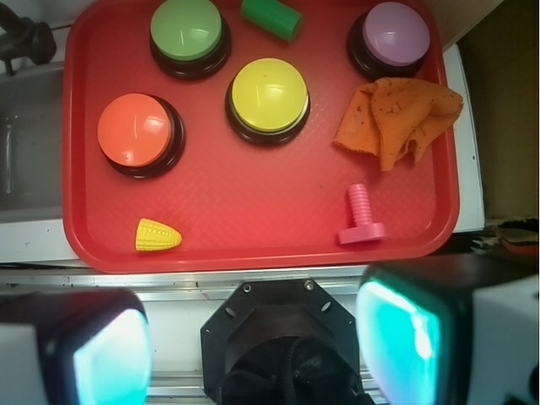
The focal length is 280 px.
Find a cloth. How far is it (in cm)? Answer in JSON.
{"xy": [396, 116], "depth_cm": 26.7}
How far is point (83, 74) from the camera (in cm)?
29.0
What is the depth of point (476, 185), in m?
0.301
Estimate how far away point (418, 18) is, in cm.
26.9
